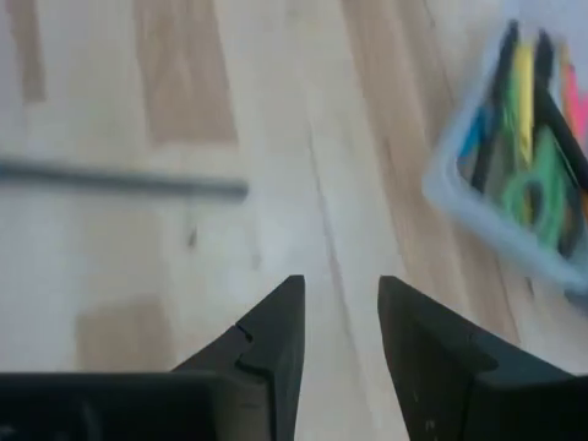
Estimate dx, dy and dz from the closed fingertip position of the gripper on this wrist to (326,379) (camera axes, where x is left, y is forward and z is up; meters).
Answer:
(-0.004, 0.101, -0.065)

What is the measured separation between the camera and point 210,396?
0.04 metres

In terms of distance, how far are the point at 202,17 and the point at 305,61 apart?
0.07 m

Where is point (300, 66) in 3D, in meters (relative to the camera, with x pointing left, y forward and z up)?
(-0.004, 0.246, 0.095)

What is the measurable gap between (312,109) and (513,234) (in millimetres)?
142

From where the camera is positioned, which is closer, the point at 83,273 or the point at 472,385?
the point at 472,385

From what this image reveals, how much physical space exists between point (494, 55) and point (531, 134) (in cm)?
6.2

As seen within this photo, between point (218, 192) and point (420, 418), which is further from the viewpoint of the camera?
point (218, 192)

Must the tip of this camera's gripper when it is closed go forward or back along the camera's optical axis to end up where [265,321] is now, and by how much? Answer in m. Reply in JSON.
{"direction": "back", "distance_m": 0.032}

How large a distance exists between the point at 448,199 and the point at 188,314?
0.524 feet

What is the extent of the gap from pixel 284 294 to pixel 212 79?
16.9cm

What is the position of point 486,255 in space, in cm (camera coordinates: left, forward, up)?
(-13.1, 26.6, -2.4)

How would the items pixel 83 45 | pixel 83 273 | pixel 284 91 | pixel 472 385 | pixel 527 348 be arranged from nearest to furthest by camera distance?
pixel 472 385 < pixel 83 273 < pixel 83 45 < pixel 284 91 < pixel 527 348

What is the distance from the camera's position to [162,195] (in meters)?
0.20

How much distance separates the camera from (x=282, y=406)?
68 mm

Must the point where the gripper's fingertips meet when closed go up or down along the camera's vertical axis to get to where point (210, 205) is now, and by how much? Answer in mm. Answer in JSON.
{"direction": "up", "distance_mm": 27}

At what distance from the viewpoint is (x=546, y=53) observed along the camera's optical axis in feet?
0.96

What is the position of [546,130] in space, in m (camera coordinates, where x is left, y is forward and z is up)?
(-0.180, 0.276, 0.064)

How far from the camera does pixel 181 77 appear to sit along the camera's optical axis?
0.22m

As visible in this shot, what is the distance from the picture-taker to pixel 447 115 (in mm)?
281

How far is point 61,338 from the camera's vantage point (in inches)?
6.80

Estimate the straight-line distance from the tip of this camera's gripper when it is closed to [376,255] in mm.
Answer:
132

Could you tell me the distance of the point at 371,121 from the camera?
256 mm

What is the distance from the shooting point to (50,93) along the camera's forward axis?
0.631ft

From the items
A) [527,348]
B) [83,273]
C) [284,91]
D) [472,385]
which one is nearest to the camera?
[472,385]

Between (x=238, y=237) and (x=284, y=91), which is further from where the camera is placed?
(x=284, y=91)

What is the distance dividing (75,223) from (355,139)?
162 mm
